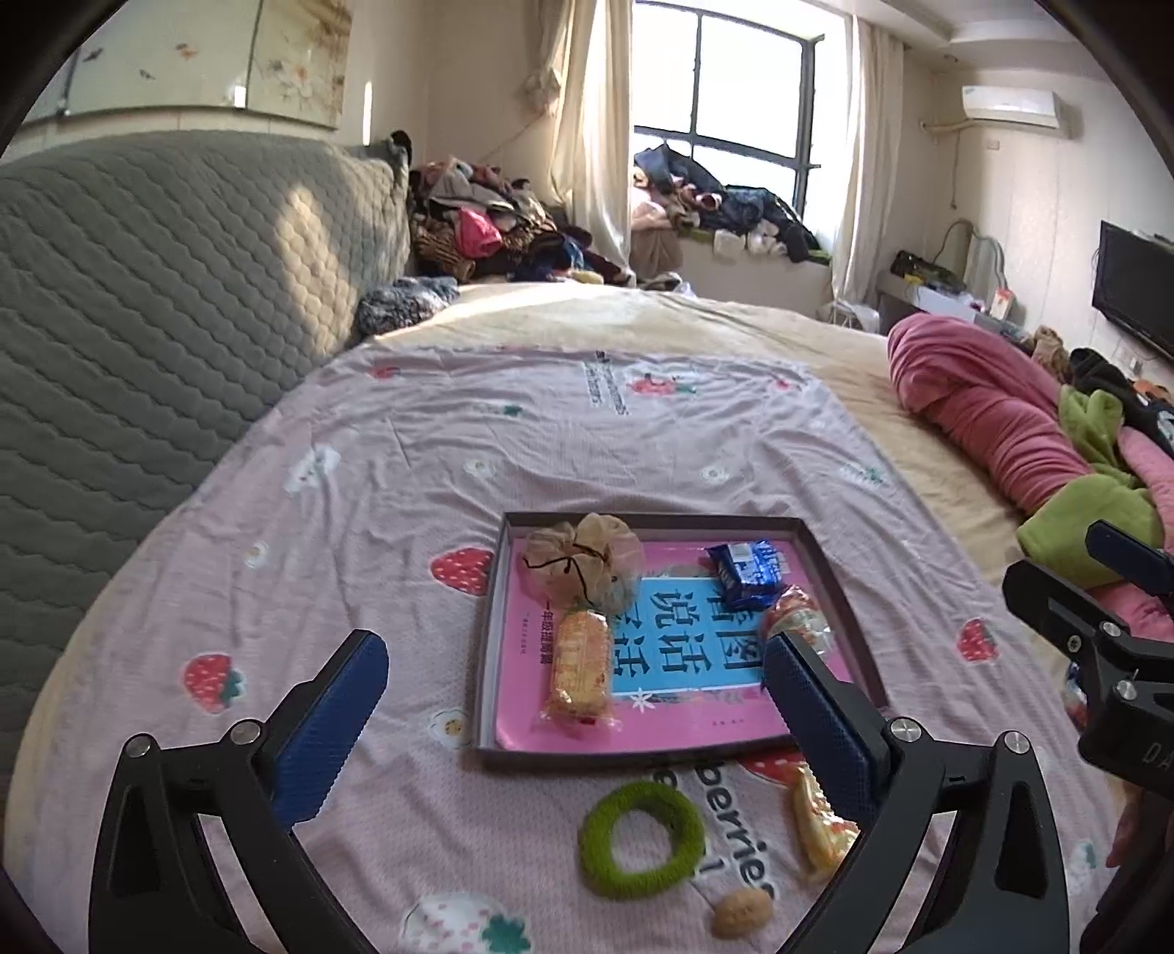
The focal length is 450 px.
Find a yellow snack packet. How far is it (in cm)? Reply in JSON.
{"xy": [821, 822], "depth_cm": 19.8}
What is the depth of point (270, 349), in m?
0.671
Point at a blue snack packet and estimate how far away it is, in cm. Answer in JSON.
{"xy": [748, 568], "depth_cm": 37.9}
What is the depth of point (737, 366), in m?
0.827
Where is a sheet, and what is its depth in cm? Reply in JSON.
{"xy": [513, 440], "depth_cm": 55.0}
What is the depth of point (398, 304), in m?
1.018
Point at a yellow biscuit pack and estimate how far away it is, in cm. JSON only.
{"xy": [581, 663], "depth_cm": 29.8}
